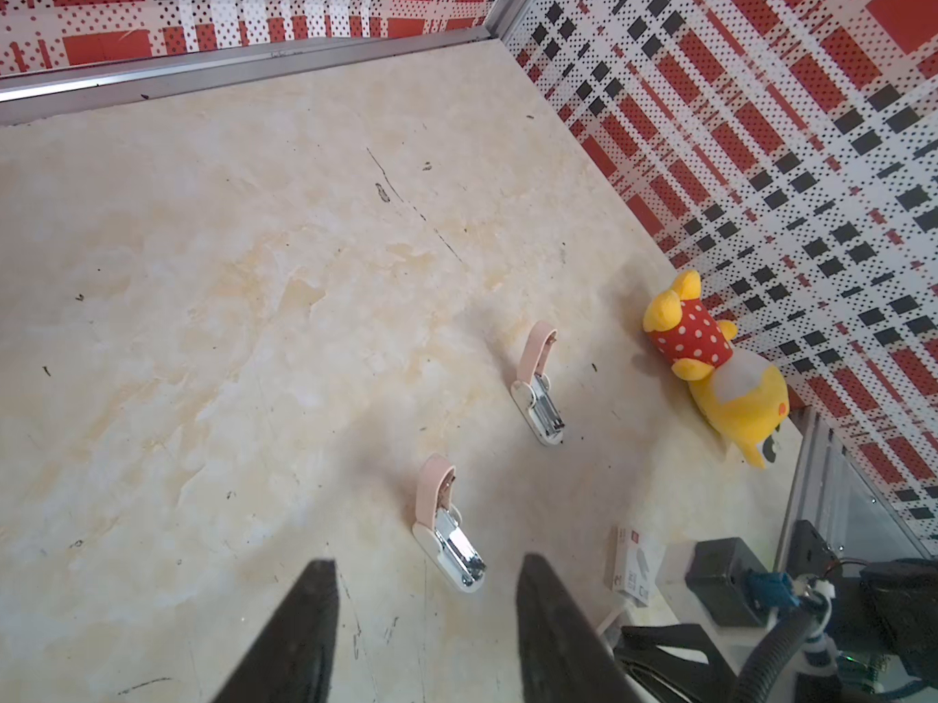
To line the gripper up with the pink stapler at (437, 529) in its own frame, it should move 1.0 centimeters to the right and 18.4 centimeters down.
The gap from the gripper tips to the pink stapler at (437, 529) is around 25.2 centimeters.
